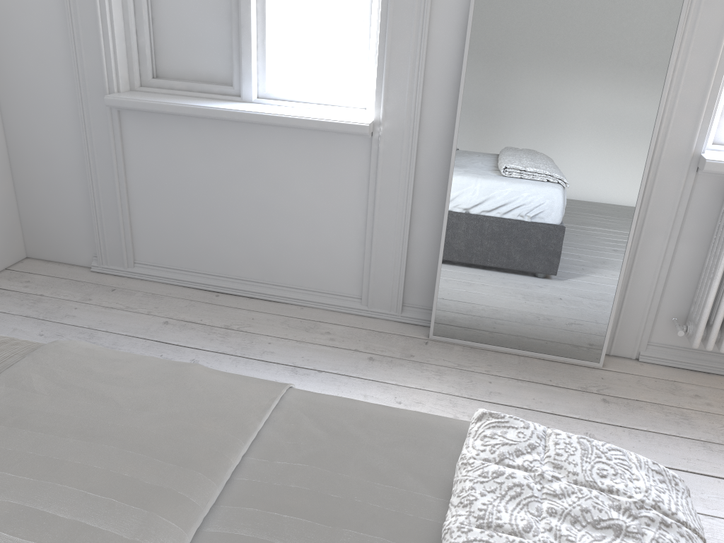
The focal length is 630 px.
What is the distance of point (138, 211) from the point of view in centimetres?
276

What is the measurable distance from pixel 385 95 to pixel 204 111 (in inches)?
27.6

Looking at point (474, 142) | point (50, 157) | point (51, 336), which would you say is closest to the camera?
point (474, 142)

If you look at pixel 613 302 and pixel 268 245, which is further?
pixel 268 245

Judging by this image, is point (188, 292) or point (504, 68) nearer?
point (504, 68)

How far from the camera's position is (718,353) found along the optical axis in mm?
2404

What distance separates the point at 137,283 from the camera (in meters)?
2.82

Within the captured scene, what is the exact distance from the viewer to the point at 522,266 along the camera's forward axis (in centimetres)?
234

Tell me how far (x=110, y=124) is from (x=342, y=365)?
139 cm

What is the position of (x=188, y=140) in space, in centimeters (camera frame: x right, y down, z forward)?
(-71, -53, 257)

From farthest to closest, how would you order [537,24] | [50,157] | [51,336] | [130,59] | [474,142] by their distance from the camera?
1. [50,157]
2. [130,59]
3. [51,336]
4. [474,142]
5. [537,24]

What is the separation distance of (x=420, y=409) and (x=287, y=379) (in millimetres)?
479

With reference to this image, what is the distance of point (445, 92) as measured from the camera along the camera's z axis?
2.26 meters

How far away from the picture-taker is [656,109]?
207 cm

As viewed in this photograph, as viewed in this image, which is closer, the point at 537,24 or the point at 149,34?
the point at 537,24

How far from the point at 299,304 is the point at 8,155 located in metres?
1.47

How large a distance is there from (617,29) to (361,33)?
89 cm

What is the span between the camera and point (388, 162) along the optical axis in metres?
2.39

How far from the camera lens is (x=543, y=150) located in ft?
7.18

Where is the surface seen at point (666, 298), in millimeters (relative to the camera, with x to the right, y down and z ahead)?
(1152, 109, 2372)

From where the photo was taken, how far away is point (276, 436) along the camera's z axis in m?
1.12

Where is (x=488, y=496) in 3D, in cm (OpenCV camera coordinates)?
(19, 34, 94)

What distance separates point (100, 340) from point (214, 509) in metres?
1.61
